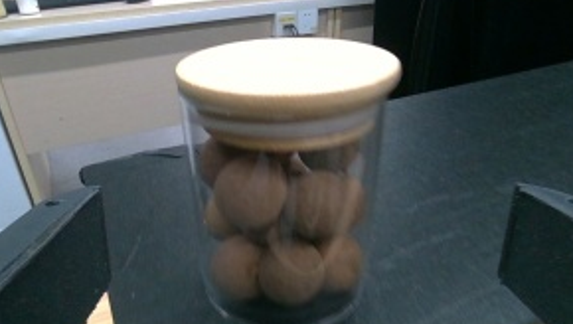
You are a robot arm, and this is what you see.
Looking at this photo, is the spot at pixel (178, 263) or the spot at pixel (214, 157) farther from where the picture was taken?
spot at pixel (178, 263)
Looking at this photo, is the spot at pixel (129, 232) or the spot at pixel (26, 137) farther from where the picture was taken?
spot at pixel (26, 137)
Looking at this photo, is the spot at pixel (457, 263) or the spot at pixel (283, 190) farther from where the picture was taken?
spot at pixel (457, 263)
